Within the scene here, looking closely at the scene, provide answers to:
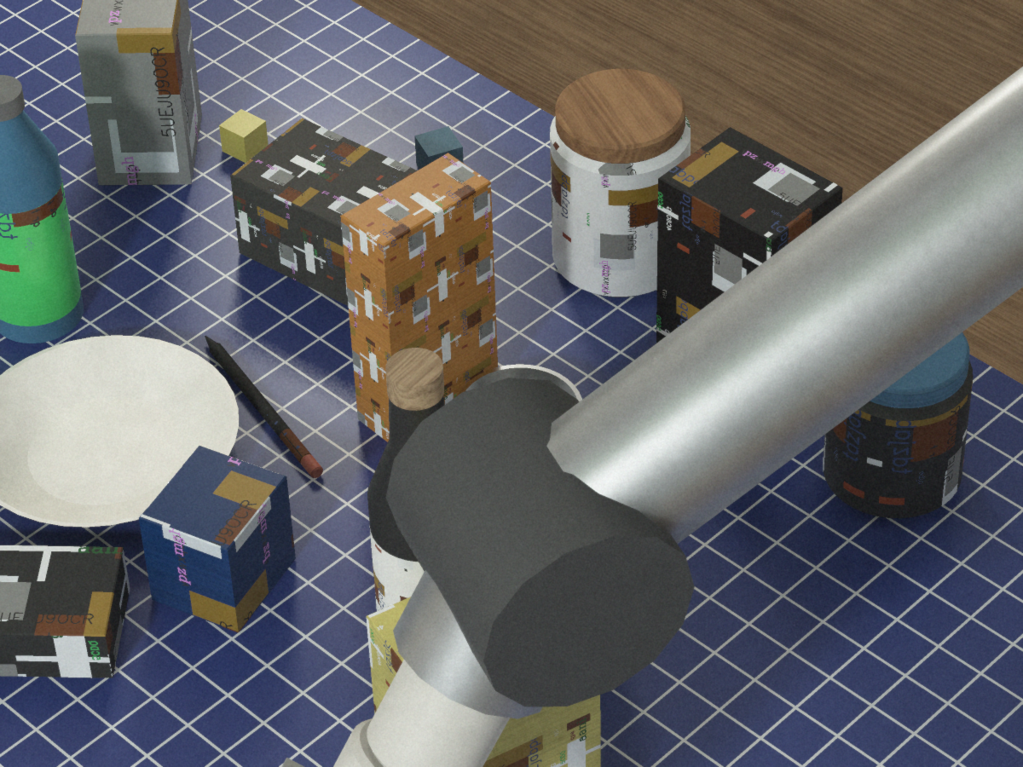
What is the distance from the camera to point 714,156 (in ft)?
5.75

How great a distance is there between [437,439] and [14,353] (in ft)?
2.16

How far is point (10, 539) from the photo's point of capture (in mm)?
1758

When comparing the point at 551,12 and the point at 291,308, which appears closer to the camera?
the point at 291,308

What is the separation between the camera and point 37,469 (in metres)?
1.80

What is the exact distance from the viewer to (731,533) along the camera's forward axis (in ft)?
5.73

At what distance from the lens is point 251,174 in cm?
189.9

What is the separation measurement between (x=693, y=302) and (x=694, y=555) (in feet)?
0.52

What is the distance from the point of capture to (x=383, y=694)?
1520 mm

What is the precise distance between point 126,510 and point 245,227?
0.25m

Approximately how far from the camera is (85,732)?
5.402 feet

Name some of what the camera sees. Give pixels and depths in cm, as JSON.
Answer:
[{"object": "pen", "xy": [265, 409], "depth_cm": 182.4}, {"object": "plate", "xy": [106, 427], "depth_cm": 182.2}]

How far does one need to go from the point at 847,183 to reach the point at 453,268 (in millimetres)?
1385

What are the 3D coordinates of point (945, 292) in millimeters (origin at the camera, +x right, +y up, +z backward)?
(184, 38, -1238)

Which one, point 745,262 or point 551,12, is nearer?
point 745,262

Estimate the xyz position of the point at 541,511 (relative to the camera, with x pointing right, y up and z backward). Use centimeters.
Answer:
(1.3, -5.5, -124.4)

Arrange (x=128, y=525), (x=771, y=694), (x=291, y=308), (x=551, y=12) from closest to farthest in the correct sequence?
(x=771, y=694) → (x=128, y=525) → (x=291, y=308) → (x=551, y=12)

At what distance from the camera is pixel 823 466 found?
177.0 cm
